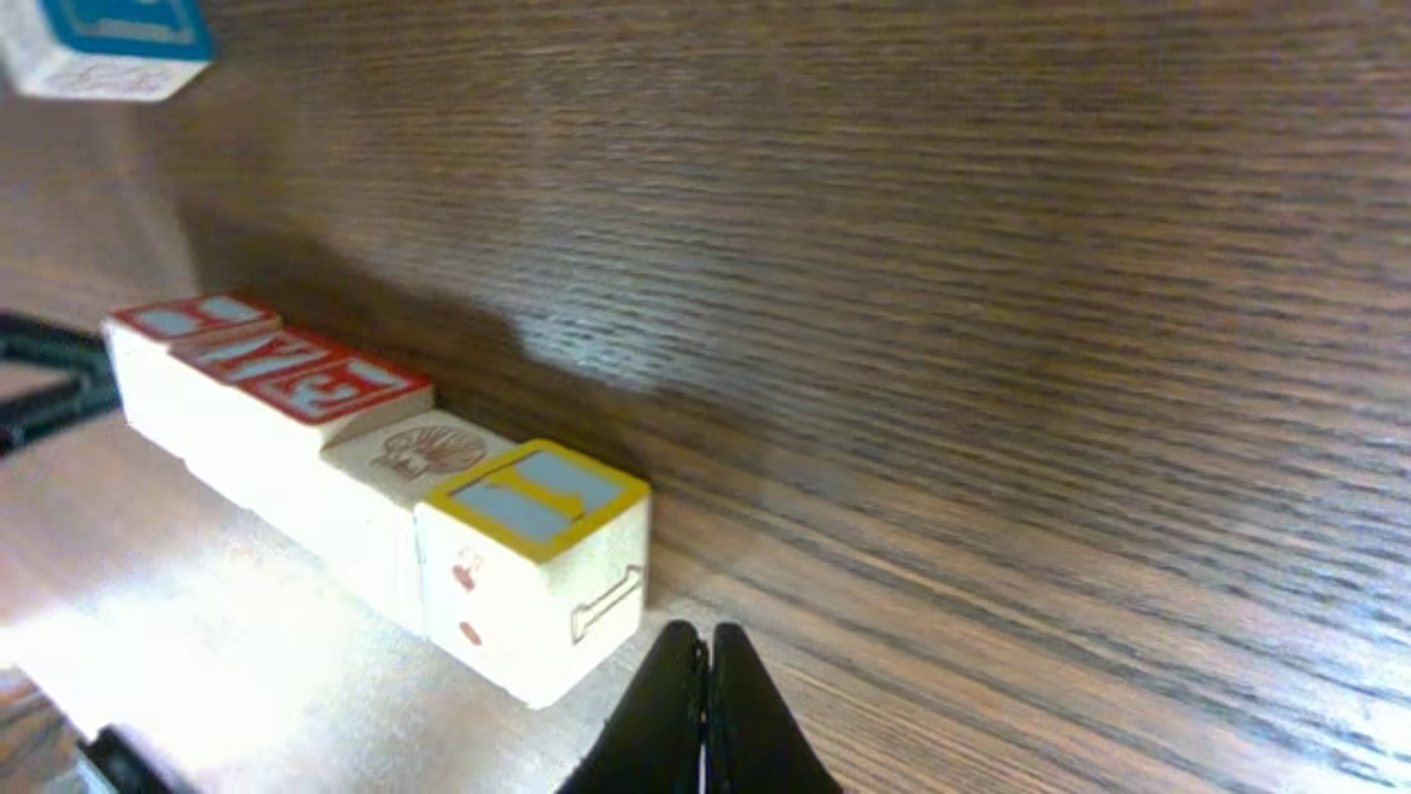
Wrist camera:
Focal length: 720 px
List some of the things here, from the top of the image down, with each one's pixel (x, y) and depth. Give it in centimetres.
1. white wooden block: [142, 342]; 16.8 cm
2. white wooden block: [367, 534]; 13.3 cm
3. white wooden block: [534, 556]; 10.9 cm

